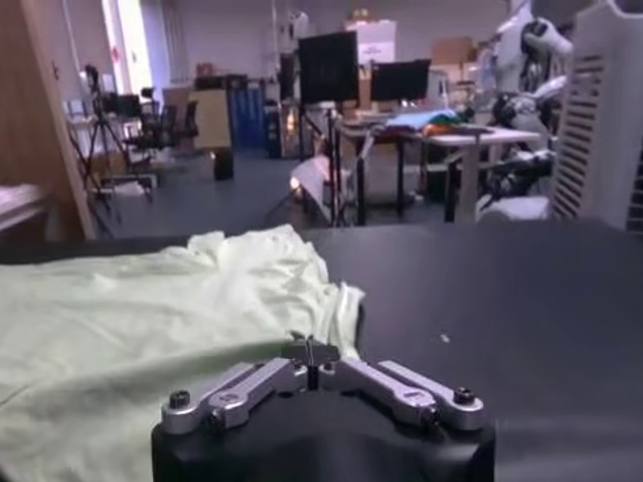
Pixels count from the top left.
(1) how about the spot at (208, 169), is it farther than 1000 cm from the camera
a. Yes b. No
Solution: b. No
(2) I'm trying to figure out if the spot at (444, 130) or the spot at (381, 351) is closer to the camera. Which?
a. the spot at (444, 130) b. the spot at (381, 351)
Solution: b. the spot at (381, 351)
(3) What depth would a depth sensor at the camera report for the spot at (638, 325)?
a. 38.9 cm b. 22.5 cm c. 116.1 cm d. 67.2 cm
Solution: a. 38.9 cm
